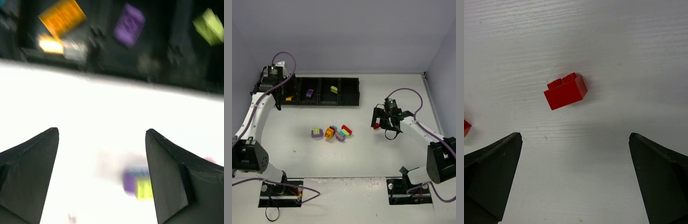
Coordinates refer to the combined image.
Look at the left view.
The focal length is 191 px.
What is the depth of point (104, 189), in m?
0.377
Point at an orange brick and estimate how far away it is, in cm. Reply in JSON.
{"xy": [62, 16], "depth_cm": 31.9}
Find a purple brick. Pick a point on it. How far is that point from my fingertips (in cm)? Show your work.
Where the fingertips would meet: pixel (100, 132), depth ≈ 14.9 cm
Purple brick: pixel (128, 24), depth ≈ 32.6 cm
Forward = object depth - fingertip depth = 32.6 - 14.9 = 17.7 cm
Right of the fingertips ≈ 4.3 cm
Down from the fingertips ≈ -16.6 cm
Distance = sqrt(forward^2 + right^2 + down^2) = sqrt(17.7^2 + 4.3^2 + (-16.6)^2) = 24.6 cm
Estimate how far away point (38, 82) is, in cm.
33.6
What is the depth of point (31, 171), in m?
0.099
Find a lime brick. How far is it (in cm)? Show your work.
Position in the image: (210, 26)
Edge pixels: (200, 15), (223, 42)
Size in the image = sqrt((223 - 200)^2 + (42 - 15)^2) = 35 px
True size ≈ 6.7 cm
Distance from the camera = focal length * true size / size in the image = 191 * 6.7 / 35 = 36.6 cm
